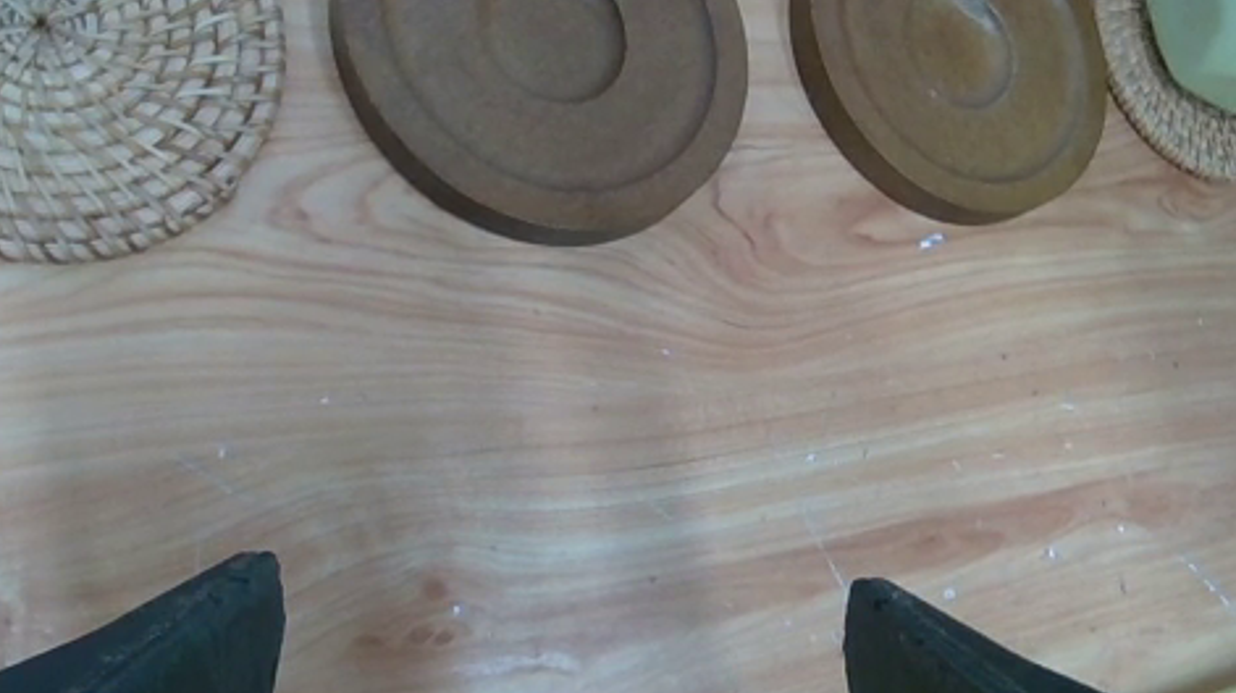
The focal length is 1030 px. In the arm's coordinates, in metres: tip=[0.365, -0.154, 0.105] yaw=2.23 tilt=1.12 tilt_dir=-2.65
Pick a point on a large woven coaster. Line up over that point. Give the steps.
Large woven coaster: pixel (3, 27)
Where the gripper would land: (431, 626)
Gap right in the image ≈ -0.102 m
Gap up in the image ≈ 0.122 m
Image right, in the arm's axes = (cos(yaw), sin(yaw)) = (cos(2.23), sin(2.23)) = (-0.612, 0.790)
Image up, in the arm's axes = (-sin(yaw), cos(yaw)) = (-0.790, -0.612)
Move = gap right * image right + gap up * image up = -0.102 * (-0.612, 0.790) + 0.122 * (-0.790, -0.612) = (-0.034, -0.155) m
Target = tip + move = (0.365, -0.154) + (-0.034, -0.155) = (0.331, -0.309) m
Length of the move = sqrt((-0.034)^2 + (-0.155)^2) = 0.159 m
Lined up before moving (within 0.02 m)? 0.159 >= 0.02, so no
